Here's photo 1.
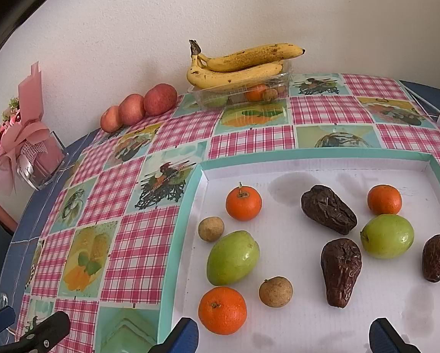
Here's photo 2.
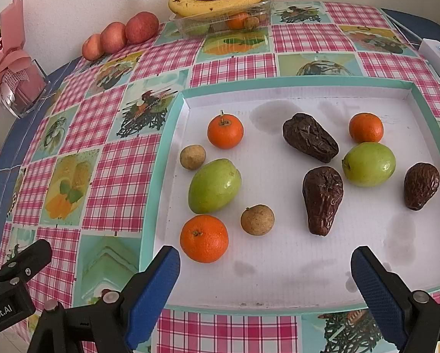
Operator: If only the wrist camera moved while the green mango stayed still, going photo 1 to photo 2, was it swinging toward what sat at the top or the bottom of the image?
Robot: the bottom
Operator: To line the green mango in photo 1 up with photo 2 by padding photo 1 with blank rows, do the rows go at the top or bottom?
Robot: bottom
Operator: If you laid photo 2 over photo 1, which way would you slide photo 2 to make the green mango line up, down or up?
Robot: down
